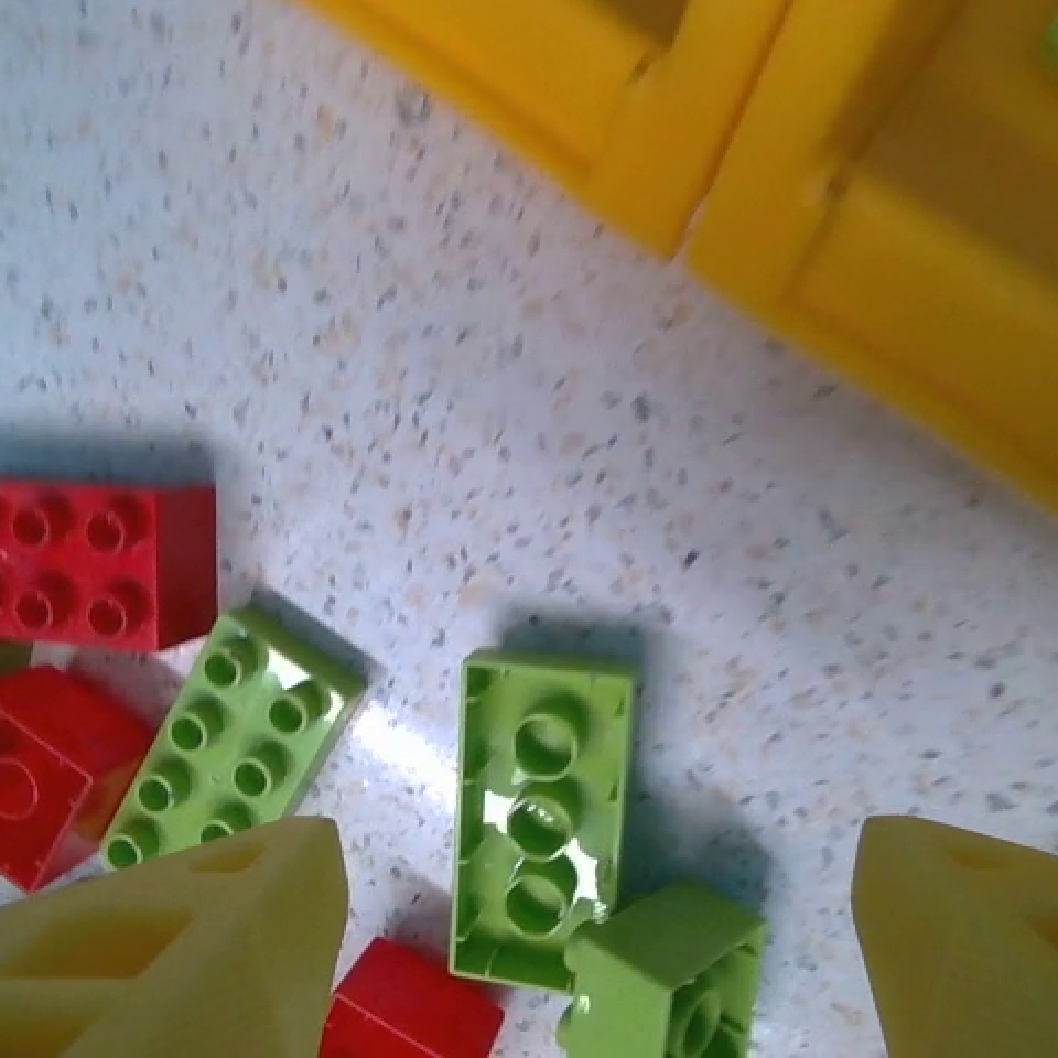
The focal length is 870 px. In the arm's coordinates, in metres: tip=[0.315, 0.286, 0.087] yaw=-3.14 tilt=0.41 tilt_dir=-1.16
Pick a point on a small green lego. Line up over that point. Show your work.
Small green lego: pixel (675, 970)
Where the gripper would land: (662, 686)
Error right in the picture ≈ 0.005 m
Error up in the picture ≈ -0.041 m
Picture right, in the arm's axes = (cos(yaw), sin(yaw)) = (cos(-3.14), sin(-3.14)) = (-1.000, -0.002)
Picture up, in the arm's axes = (-sin(yaw), cos(yaw)) = (0.002, -1.000)
Move = error right · picture right + error up · picture up = 0.005 · (-1.000, -0.002) + (-0.041) · (0.002, -1.000) = (-0.005, 0.041) m
Goal = tip + move = (0.315, 0.286) + (-0.005, 0.041) = (0.310, 0.327) m
Distance to move = √((-0.005)² + 0.041²) = 0.041 m
Lined up before moving (within 0.02 m)? 0.041 ≥ 0.02, so no
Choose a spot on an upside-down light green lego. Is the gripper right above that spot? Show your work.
Upside-down light green lego: pixel (541, 805)
Where the gripper would land: (662, 686)
Error right in the picture ≈ -0.022 m
Error up in the picture ≈ -0.022 m
Picture right, in the arm's axes = (cos(yaw), sin(yaw)) = (cos(-3.14), sin(-3.14)) = (-1.000, -0.002)
Picture up, in the arm's axes = (-sin(yaw), cos(yaw)) = (0.002, -1.000)
Move = error right · picture right + error up · picture up = -0.022 · (-1.000, -0.002) + (-0.022) · (0.002, -1.000) = (0.022, 0.022) m
Goal = tip + move = (0.315, 0.286) + (0.022, 0.022) = (0.337, 0.308) m
Distance to move = √(0.022² + 0.022²) = 0.031 m
Lined up (within 0.02 m)? 0.031 ≥ 0.02, so no
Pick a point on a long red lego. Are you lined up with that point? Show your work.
Long red lego: pixel (42, 563)
Where the gripper would land: (662, 686)
Error right in the picture ≈ -0.120 m
Error up in the picture ≈ 0.024 m
Picture right, in the arm's axes = (cos(yaw), sin(yaw)) = (cos(-3.14), sin(-3.14)) = (-1.000, -0.002)
Picture up, in the arm's axes = (-sin(yaw), cos(yaw)) = (0.002, -1.000)
Move = error right · picture right + error up · picture up = -0.120 · (-1.000, -0.002) + 0.024 · (0.002, -1.000) = (0.120, -0.024) m
Goal = tip + move = (0.315, 0.286) + (0.120, -0.024) = (0.435, 0.262) m
Distance to move = √(0.120² + (-0.024)²) = 0.122 m
Lined up (within 0.02 m)? 0.122 ≥ 0.02, so no
